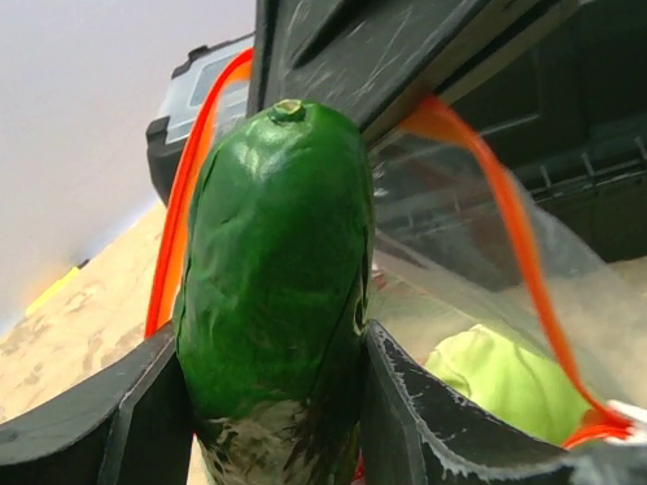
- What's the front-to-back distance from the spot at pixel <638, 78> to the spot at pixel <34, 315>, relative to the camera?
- 34.1 centimeters
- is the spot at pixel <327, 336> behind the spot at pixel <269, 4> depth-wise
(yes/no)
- no
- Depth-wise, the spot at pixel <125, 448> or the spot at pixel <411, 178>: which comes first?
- the spot at pixel <125, 448>
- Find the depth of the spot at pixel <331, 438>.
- 12.0 centimeters
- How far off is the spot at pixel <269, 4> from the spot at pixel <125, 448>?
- 9.5 centimeters
